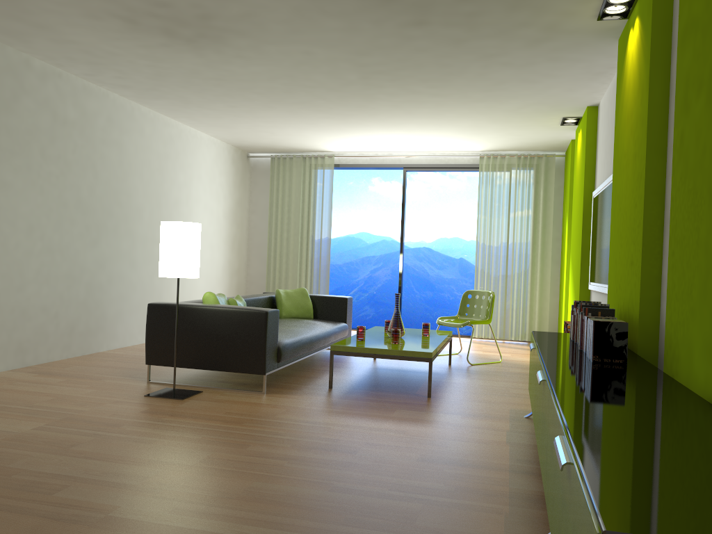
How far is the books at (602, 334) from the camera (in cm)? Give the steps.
Opposite edges: (602, 317), (602, 356)
True size ≈ 20.7 cm
Size in the image = 356 - 317 = 39 px
Focal length ≈ 620 px
Distance = focal length * true size / size in the image = 620 * 20.7 / 39 = 329.1 cm
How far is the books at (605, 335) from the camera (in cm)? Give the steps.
Opposite edges: (605, 318), (605, 358)
True size ≈ 19.9 cm
Size in the image = 358 - 318 = 40 px
Distance = focal length * true size / size in the image = 620 * 19.9 / 40 = 308.4 cm
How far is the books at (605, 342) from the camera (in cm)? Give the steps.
Opposite edges: (605, 318), (605, 359)
True size ≈ 19.7 cm
Size in the image = 359 - 318 = 41 px
Distance = focal length * true size / size in the image = 620 * 19.7 / 41 = 297.9 cm
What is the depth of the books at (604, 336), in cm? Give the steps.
Opposite edges: (606, 318), (606, 358)
True size ≈ 19.6 cm
Size in the image = 358 - 318 = 40 px
Distance = focal length * true size / size in the image = 620 * 19.6 / 40 = 303.8 cm
